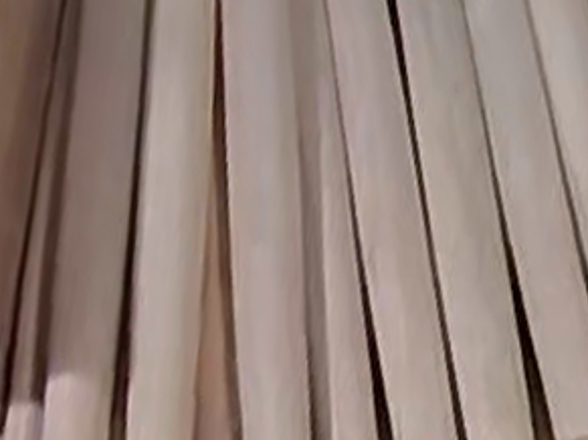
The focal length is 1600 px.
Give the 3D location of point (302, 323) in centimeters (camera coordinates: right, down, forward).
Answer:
(0.3, 3.3, 51.3)

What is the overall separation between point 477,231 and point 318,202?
0.183 ft

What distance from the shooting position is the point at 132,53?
58.9cm

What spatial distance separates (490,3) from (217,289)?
18.6cm

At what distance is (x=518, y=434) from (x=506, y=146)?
150mm

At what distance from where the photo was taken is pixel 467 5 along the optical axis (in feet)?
2.096

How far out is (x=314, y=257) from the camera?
0.534 m

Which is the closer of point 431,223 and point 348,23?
point 431,223

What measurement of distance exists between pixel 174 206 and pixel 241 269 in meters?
0.038

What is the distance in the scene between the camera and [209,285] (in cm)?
52.3

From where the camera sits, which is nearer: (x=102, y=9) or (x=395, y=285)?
(x=395, y=285)

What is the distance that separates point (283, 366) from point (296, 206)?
62mm

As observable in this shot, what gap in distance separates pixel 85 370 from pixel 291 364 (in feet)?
0.210

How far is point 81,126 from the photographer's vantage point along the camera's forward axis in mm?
569

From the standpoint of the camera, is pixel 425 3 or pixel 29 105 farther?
pixel 425 3

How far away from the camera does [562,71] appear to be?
2.024ft

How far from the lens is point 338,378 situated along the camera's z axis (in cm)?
50.2

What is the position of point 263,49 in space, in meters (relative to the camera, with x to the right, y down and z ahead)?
(-0.011, -0.063, 0.587)

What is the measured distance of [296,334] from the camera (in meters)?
0.510

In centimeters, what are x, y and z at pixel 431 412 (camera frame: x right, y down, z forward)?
(4.3, 6.0, 50.0)

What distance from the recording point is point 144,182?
1.799 ft
